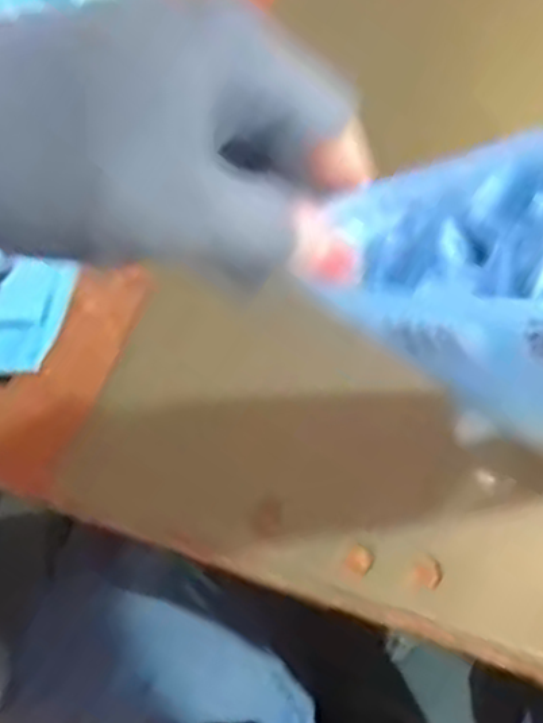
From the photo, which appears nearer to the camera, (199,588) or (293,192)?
(293,192)

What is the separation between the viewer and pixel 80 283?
1.814ft

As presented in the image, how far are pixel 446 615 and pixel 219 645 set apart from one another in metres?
0.136

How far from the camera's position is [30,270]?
54.2cm

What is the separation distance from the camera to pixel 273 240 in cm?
27.4

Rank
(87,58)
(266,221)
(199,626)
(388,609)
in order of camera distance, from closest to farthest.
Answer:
1. (87,58)
2. (266,221)
3. (388,609)
4. (199,626)

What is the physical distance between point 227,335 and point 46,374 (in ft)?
0.383

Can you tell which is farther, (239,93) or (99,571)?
(99,571)

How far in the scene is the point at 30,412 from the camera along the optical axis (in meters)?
0.548

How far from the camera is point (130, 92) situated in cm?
23.9

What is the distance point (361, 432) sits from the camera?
505 millimetres

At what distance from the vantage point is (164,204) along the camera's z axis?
24.8cm

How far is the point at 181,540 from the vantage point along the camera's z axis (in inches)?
19.87

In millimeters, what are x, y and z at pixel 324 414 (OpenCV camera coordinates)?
(27, 26, 508)

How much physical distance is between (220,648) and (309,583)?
9.2cm

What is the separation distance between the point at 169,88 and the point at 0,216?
0.048 m

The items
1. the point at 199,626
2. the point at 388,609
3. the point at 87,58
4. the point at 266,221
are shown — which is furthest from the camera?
the point at 199,626

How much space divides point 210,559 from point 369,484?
85 mm

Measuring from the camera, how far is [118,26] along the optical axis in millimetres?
248

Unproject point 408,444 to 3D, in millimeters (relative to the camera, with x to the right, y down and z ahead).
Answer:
(67, 41, 502)

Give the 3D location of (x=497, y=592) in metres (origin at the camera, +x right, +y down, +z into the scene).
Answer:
(0.108, 0.111, 0.485)

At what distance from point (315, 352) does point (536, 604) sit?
9.78 inches

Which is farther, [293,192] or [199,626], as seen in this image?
[199,626]
